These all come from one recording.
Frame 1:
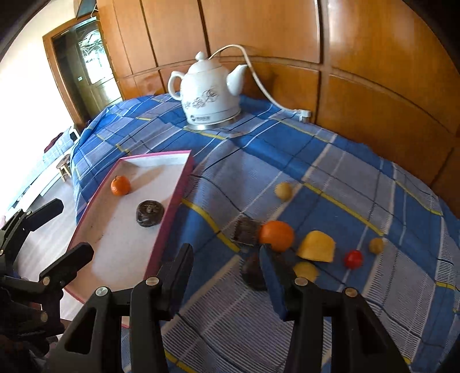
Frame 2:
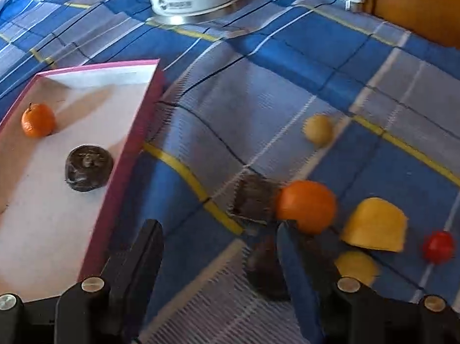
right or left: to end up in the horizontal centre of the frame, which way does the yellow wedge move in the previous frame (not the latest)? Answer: left
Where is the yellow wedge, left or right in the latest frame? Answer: right
